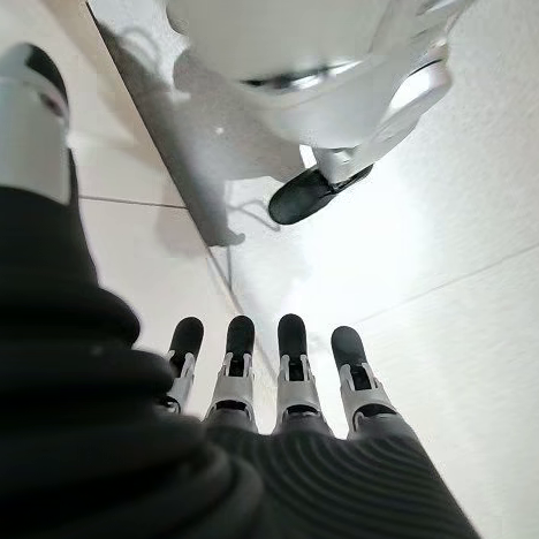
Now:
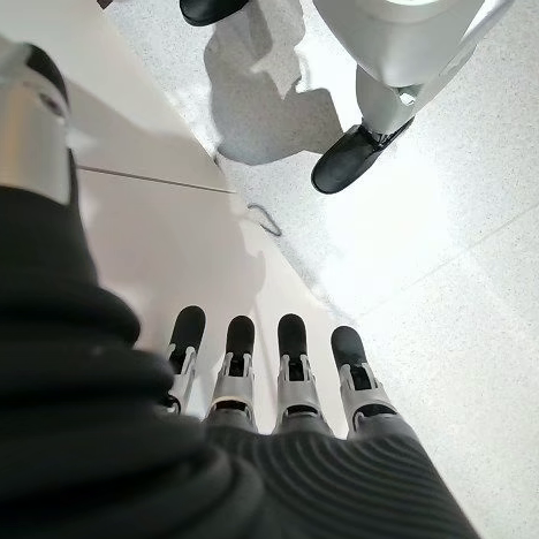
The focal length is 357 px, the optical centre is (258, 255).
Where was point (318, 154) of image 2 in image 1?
[279, 182]
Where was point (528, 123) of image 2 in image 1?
[477, 195]
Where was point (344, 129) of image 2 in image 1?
[306, 165]
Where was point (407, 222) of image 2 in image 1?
[350, 266]
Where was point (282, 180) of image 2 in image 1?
[242, 203]
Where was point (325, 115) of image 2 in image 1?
[292, 147]
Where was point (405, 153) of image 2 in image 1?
[364, 197]
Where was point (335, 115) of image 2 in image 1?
[301, 149]
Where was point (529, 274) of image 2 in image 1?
[454, 338]
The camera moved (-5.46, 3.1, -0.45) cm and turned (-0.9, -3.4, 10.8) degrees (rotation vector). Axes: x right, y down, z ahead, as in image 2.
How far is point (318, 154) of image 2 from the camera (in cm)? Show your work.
Match in image 1: (279, 182)
Lens distortion: small
Without the rotation = (279, 182) rotated by (0.9, 3.4, -10.8) degrees = (286, 171)
Shift in x = 286 - 318 = -32 px
Pixels from centre = 286 - 258 = 28 px
Depth = (focal length * move right - pixels from centre * move ahead) / shift = (357 * (-5.46) - 28 * (-0.45)) / (-32) = (-1949.22 - (-12.6)) / (-32) = -1936.62 / (-32) = 60.5 cm
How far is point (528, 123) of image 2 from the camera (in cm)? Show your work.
Match in image 1: (477, 195)
Lens distortion: too large to triangulate
Depth by eye ~ 56.6 cm
